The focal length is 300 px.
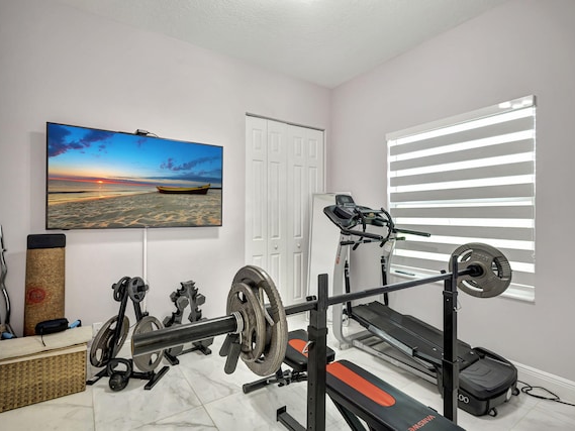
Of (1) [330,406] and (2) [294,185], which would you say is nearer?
(1) [330,406]

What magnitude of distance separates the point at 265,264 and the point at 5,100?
2951 mm

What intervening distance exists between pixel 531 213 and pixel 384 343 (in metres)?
1.79

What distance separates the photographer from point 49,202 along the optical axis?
8.07 ft

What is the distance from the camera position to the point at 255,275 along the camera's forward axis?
915mm

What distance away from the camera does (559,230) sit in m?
2.38

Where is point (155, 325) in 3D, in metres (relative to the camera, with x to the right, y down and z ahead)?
(-1.19, 0.99, 2.62)

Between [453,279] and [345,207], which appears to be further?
[345,207]

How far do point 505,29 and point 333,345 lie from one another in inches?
132

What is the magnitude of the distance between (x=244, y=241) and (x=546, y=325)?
291 centimetres

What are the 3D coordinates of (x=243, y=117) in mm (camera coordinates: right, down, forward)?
(-548, -1198, 3615)

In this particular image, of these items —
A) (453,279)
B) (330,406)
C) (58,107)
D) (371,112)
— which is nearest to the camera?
(453,279)

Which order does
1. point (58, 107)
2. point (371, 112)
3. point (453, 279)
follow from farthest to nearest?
point (371, 112), point (58, 107), point (453, 279)

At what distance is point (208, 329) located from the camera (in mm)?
874

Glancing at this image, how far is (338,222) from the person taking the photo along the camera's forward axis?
9.21 feet

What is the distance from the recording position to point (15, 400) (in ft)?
6.44

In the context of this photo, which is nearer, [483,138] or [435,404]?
[435,404]

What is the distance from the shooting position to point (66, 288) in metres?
2.57

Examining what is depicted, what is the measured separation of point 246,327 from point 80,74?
296cm

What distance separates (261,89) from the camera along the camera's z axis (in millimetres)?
3757

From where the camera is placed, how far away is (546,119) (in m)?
2.45

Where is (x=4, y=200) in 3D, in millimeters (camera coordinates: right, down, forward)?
(-2302, -123, 2334)

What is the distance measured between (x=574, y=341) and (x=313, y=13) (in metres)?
3.42
